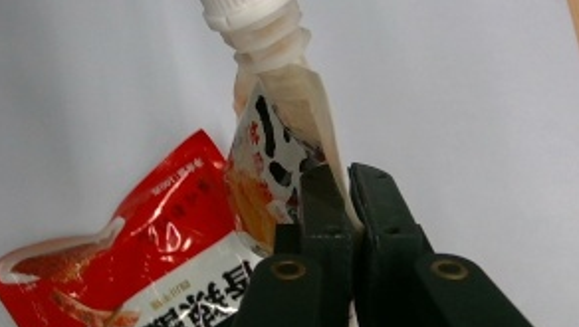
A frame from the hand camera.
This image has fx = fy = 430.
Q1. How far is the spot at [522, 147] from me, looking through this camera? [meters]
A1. Looks like 0.360 m.

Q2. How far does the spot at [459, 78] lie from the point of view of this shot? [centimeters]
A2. Depth: 35.6 cm.

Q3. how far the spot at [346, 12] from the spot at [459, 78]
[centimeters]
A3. Somewhere around 10.9 cm.

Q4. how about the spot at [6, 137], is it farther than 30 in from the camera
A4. No.

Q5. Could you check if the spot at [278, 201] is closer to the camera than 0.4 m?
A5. Yes.

